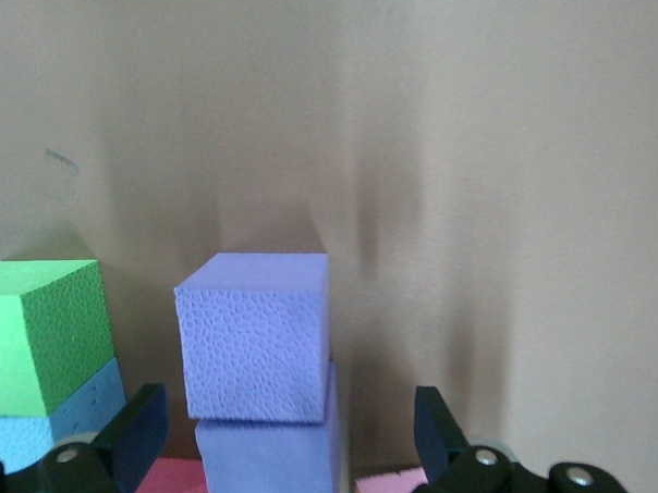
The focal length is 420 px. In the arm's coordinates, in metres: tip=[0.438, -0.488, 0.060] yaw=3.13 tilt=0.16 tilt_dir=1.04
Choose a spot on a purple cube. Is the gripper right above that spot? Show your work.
Purple cube: pixel (252, 310)
Spot straight below the gripper: (293, 396)
Offset right in the image ~ -0.014 m
Offset up in the image ~ 0.038 m
Image right, in the arm's axes = (cos(yaw), sin(yaw)) = (cos(3.13), sin(3.13)) = (-1.000, 0.012)
Image up, in the arm's axes = (-sin(yaw), cos(yaw)) = (-0.012, -1.000)
Move = offset right * image right + offset up * image up = -0.014 * (-1.000, 0.012) + 0.038 * (-0.012, -1.000) = (0.014, -0.038) m
Target = tip + move = (0.438, -0.488) + (0.014, -0.038) = (0.452, -0.526) m
Length of the move = sqrt(0.014**2 + (-0.038)**2) = 0.040 m
Lined up (within 0.02 m)? 0.040 >= 0.02, so no
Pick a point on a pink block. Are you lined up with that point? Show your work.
Pink block: pixel (174, 482)
Spot straight below the gripper: (293, 396)
Offset right in the image ~ -0.079 m
Offset up in the image ~ -0.090 m
Image right, in the arm's axes = (cos(yaw), sin(yaw)) = (cos(3.13), sin(3.13)) = (-1.000, 0.012)
Image up, in the arm's axes = (-sin(yaw), cos(yaw)) = (-0.012, -1.000)
Move = offset right * image right + offset up * image up = -0.079 * (-1.000, 0.012) + (-0.090) * (-0.012, -1.000) = (0.080, 0.089) m
Target = tip + move = (0.438, -0.488) + (0.080, 0.089) = (0.518, -0.399) m
Length of the move = sqrt(0.080**2 + 0.089**2) = 0.120 m
Lined up (within 0.02 m)? 0.120 >= 0.02, so no
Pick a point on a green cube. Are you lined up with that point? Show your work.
Green cube: pixel (38, 339)
Spot straight below the gripper: (293, 396)
Offset right in the image ~ -0.118 m
Offset up in the image ~ 0.017 m
Image right, in the arm's axes = (cos(yaw), sin(yaw)) = (cos(3.13), sin(3.13)) = (-1.000, 0.012)
Image up, in the arm's axes = (-sin(yaw), cos(yaw)) = (-0.012, -1.000)
Move = offset right * image right + offset up * image up = -0.118 * (-1.000, 0.012) + 0.017 * (-0.012, -1.000) = (0.118, -0.018) m
Target = tip + move = (0.438, -0.488) + (0.118, -0.018) = (0.556, -0.506) m
Length of the move = sqrt(0.118**2 + (-0.018)**2) = 0.119 m
Lined up (within 0.02 m)? 0.119 >= 0.02, so no
